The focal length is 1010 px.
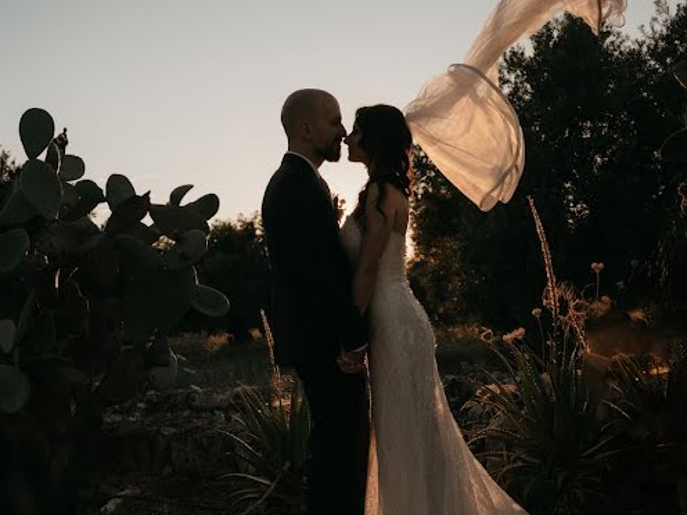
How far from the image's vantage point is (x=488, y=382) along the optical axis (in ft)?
22.4

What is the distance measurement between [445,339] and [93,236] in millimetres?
13853

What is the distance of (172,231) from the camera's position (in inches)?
266

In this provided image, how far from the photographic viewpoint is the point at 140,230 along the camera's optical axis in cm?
658

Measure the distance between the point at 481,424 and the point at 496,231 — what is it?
1094 cm

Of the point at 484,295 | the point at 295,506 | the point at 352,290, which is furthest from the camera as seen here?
the point at 484,295

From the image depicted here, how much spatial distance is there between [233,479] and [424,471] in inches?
91.2

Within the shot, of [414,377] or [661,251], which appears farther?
[661,251]

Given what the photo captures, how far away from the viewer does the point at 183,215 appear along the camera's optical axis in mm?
6821

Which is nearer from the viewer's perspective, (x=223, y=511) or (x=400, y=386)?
(x=400, y=386)

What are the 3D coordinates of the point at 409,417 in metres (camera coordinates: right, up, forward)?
(0.26, -0.63, 4.04)

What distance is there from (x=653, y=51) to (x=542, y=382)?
15021mm

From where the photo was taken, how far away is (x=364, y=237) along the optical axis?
3.93 meters

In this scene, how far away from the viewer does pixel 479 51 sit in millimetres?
3959

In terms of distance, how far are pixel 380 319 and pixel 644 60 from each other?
15879 mm

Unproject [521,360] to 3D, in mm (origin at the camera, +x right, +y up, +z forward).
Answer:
(912, -528, 5253)

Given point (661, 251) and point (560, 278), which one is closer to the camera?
point (661, 251)

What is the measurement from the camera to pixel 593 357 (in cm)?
541

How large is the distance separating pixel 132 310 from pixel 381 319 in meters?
2.71

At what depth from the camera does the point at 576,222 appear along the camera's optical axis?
17.2 meters

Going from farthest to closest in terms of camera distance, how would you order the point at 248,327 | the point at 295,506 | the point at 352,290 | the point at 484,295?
the point at 248,327, the point at 484,295, the point at 295,506, the point at 352,290

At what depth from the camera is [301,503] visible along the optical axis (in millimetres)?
5249

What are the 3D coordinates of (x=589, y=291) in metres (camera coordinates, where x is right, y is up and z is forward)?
(4.02, -0.55, 16.74)
